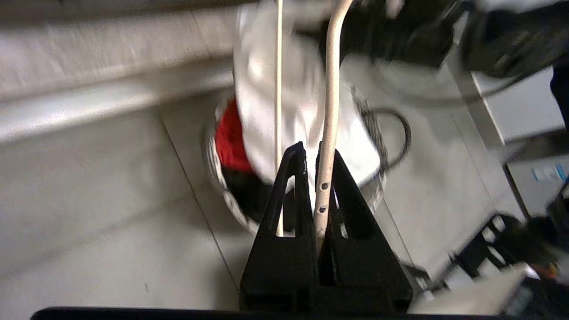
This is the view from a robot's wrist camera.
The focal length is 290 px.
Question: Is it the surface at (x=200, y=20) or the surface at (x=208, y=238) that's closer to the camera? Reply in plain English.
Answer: That's the surface at (x=200, y=20).

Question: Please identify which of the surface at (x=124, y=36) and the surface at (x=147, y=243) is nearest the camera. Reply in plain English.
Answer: The closer one is the surface at (x=124, y=36).

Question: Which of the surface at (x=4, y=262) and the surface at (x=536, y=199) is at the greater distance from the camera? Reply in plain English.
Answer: The surface at (x=536, y=199).

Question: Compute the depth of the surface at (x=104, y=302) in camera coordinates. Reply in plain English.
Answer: It's about 0.631 metres away.

